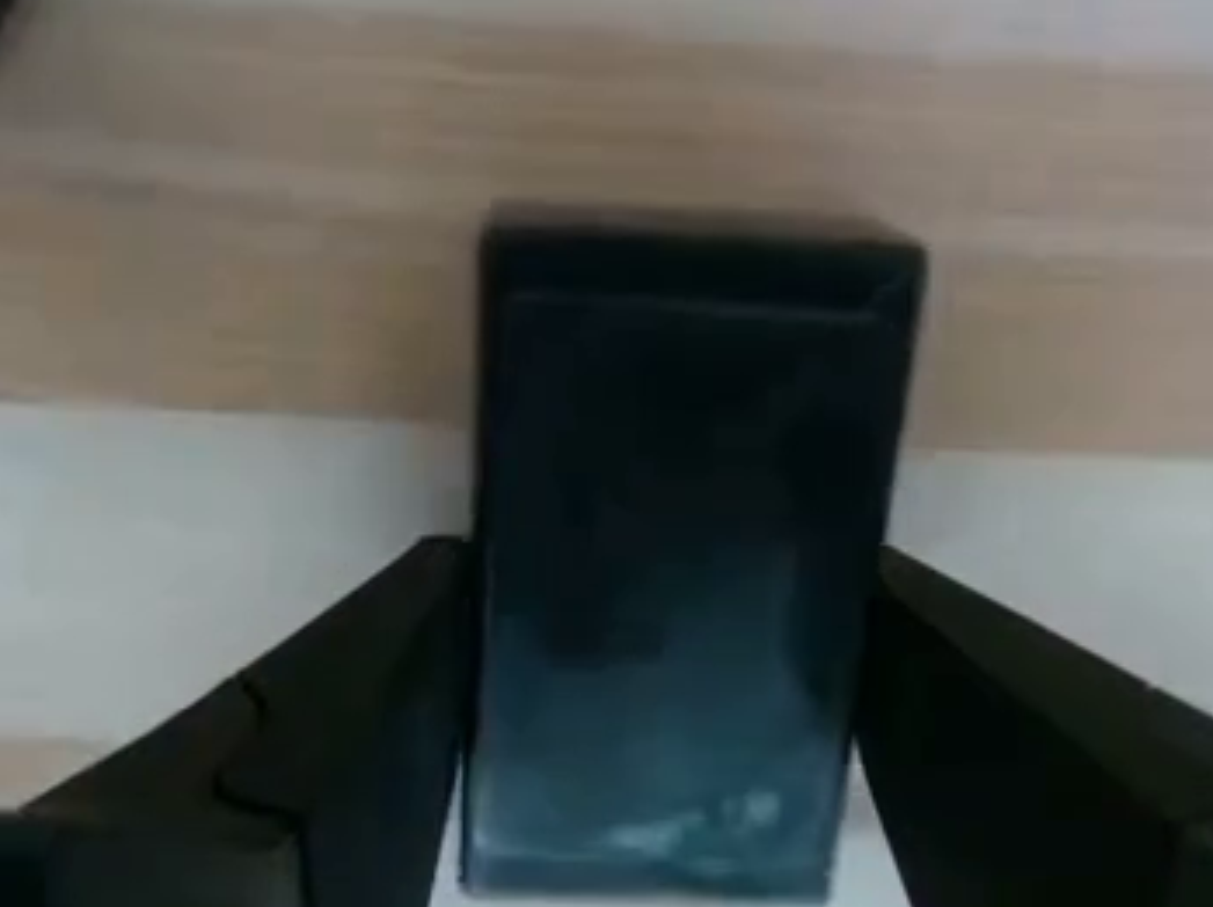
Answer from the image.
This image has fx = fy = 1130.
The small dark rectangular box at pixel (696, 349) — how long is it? 59 millimetres
